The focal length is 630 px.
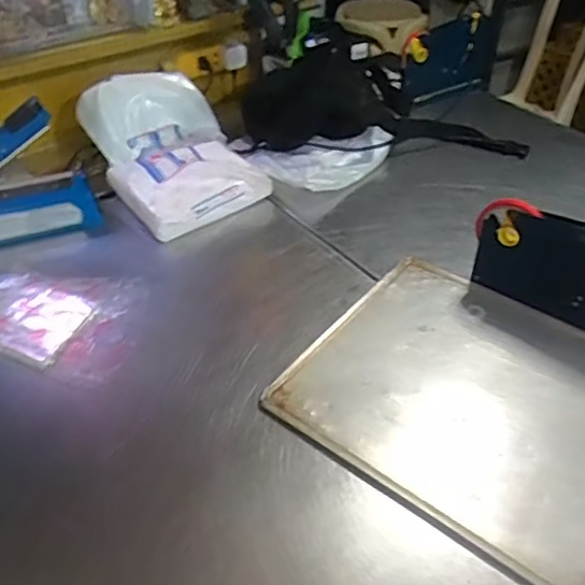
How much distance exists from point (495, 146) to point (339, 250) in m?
0.433

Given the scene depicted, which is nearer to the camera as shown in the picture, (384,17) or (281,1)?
(281,1)

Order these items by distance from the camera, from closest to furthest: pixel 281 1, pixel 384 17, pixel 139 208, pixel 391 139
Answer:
1. pixel 139 208
2. pixel 391 139
3. pixel 281 1
4. pixel 384 17

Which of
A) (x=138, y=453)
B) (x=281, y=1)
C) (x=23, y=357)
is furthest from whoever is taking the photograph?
(x=281, y=1)

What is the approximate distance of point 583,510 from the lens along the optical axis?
0.610m

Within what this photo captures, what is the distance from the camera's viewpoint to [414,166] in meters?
1.082

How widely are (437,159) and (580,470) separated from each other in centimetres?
62.8

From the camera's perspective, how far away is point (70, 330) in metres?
0.784

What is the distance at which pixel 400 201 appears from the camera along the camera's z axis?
1.006m

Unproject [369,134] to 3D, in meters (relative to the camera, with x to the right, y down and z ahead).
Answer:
(0.135, -0.276, 1.097)

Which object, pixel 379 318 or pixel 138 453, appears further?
pixel 379 318

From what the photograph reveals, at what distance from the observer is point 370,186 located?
1047 mm

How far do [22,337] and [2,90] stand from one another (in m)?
0.513

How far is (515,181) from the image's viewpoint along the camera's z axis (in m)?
1.058

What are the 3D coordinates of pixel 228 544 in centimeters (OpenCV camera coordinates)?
(-6.0, 23.6, 58.7)

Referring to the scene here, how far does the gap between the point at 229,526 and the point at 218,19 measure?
930mm

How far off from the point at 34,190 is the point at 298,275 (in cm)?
42.7

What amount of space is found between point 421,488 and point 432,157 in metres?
0.667

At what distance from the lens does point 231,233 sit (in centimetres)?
94.2

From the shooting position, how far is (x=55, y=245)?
967 millimetres

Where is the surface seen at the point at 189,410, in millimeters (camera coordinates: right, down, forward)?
(-117, 134, 715)

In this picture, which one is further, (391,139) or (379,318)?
(391,139)

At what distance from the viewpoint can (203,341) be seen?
77.4 centimetres
